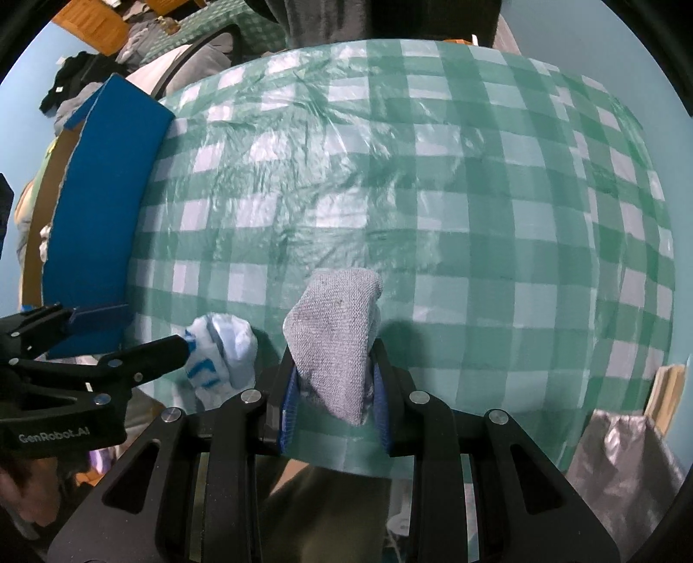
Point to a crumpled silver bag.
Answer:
(624,468)

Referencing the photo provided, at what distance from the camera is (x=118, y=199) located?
216mm

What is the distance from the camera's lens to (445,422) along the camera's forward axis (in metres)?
0.063

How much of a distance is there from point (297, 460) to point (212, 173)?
10.46 inches

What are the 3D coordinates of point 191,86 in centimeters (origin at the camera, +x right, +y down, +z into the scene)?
(-19.7, -26.6, 25.3)

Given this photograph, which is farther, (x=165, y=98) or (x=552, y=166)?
(x=165, y=98)

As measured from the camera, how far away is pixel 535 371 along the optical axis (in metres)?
0.142

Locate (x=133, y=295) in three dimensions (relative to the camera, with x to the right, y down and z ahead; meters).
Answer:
(-0.231, 0.017, 0.242)

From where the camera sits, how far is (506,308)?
0.153 m

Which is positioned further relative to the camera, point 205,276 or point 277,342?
point 205,276

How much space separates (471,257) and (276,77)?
0.838ft

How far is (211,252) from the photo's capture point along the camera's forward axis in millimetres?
214

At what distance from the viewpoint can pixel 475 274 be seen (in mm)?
161

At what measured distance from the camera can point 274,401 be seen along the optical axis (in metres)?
0.076

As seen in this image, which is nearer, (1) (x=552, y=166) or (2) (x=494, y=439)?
(2) (x=494, y=439)

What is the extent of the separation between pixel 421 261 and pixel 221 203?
0.569 feet

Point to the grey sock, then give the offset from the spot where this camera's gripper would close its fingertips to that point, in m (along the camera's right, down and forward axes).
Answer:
(338, 334), offset (0.000, -0.016, -0.028)

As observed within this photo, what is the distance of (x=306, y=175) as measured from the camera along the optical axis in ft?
0.645

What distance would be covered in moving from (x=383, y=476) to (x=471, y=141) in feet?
0.869
